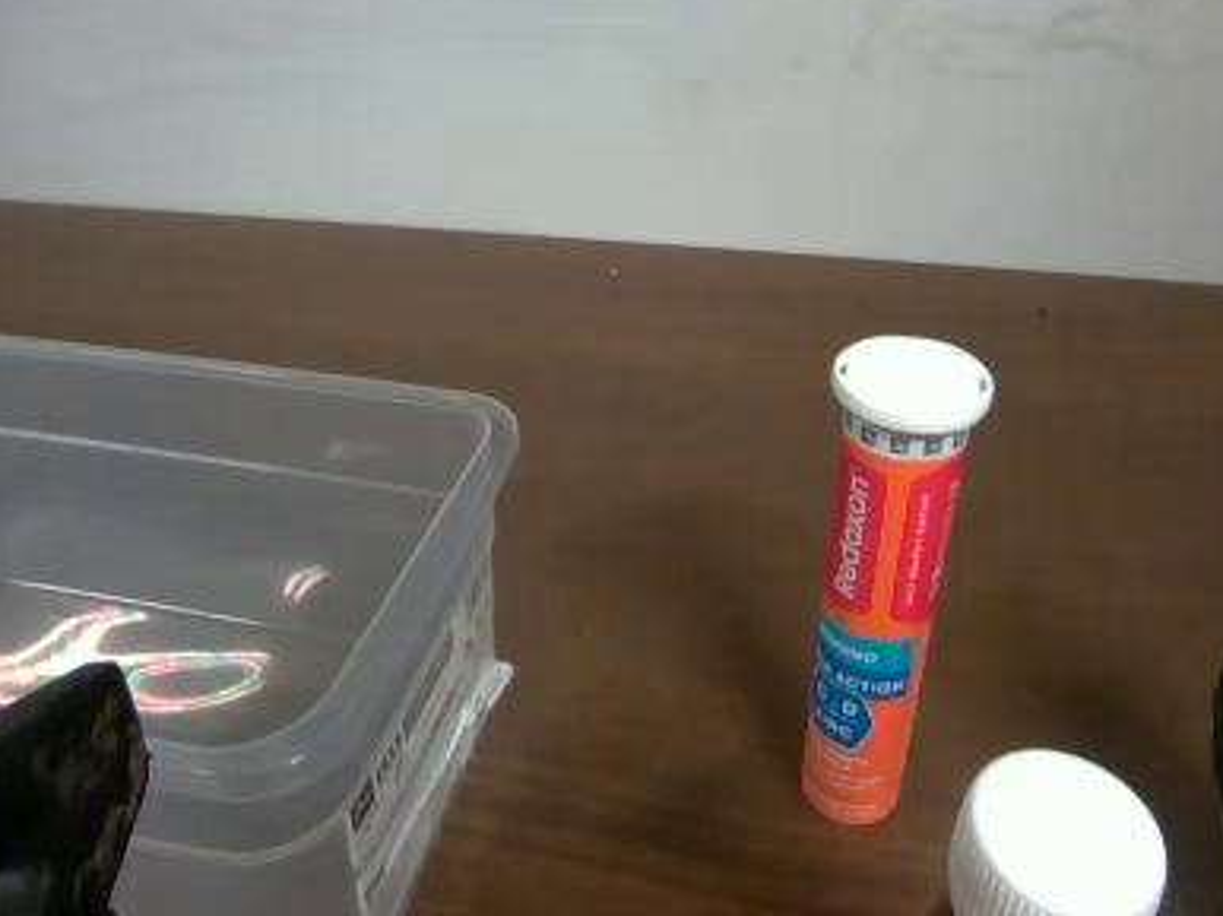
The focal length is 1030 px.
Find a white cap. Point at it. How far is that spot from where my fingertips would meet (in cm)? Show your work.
Where the fingertips would meet: pixel (635, 719), depth ≈ 9.5 cm
White cap: pixel (1059, 851), depth ≈ 14.9 cm
Forward = object depth - fingertip depth = 14.9 - 9.5 = 5.4 cm
Right of the fingertips ≈ 6.2 cm
Down from the fingertips ≈ 3.9 cm
Total distance = √(forward² + right² + down²) = √(5.4² + 6.2² + 3.9²) = 9.1 cm
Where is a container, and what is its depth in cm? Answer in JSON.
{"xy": [910, 388], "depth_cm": 21.9}
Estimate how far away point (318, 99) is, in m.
0.617
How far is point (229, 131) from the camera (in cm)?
63.7
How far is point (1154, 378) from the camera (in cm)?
48.7
